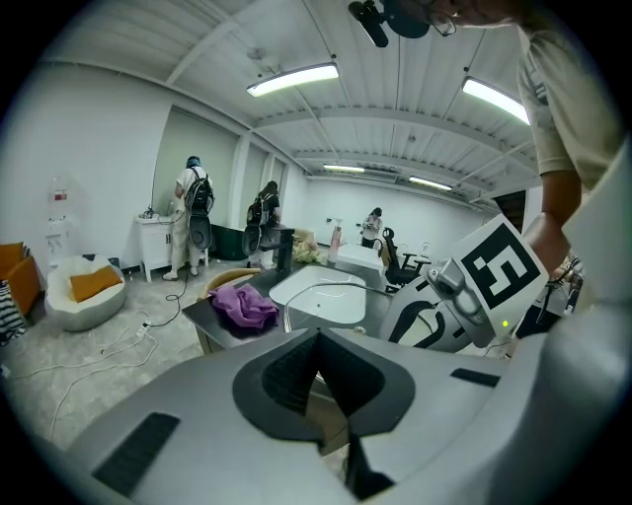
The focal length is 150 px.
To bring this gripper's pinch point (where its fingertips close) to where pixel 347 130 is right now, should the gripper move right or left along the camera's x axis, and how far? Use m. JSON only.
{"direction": "right", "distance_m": 0.623}

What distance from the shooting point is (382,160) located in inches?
123.78

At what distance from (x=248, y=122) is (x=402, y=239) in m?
5.127

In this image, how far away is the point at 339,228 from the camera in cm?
85.0

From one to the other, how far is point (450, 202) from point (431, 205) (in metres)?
0.661

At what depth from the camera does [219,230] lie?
230.3 cm

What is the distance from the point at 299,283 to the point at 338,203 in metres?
4.762

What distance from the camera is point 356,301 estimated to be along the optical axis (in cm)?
47.7

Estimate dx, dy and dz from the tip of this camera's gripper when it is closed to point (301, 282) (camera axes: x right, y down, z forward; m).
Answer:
(-0.061, 0.054, 0.447)

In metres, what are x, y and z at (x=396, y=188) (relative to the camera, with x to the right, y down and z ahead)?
(2.459, -2.007, 4.026)

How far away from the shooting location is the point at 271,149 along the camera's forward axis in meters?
3.343

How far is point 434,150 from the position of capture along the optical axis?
220.6 centimetres

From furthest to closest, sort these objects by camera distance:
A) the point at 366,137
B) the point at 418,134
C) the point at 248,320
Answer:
the point at 366,137 > the point at 418,134 > the point at 248,320

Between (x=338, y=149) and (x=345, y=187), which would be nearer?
(x=338, y=149)

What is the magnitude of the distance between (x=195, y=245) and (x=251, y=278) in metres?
1.669

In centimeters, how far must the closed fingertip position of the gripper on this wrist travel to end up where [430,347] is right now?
12.4

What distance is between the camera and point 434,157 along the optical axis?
243.1cm

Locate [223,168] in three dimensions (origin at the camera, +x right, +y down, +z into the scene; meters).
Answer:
(-1.888, -1.776, 2.533)

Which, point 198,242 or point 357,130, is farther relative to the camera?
point 357,130

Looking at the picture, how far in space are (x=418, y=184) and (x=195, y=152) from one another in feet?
18.455

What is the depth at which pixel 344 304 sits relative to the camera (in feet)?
1.473

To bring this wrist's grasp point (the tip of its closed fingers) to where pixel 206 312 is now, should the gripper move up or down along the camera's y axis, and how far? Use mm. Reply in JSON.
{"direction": "down", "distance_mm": 80}

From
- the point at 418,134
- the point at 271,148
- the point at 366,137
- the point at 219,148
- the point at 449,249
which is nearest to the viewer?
the point at 418,134

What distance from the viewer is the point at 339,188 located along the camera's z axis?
4.765 metres

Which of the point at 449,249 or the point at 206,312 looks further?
the point at 449,249

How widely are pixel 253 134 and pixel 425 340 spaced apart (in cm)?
410.3

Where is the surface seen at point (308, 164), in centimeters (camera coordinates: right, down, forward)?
(-23.9, -300.2, 451.4)
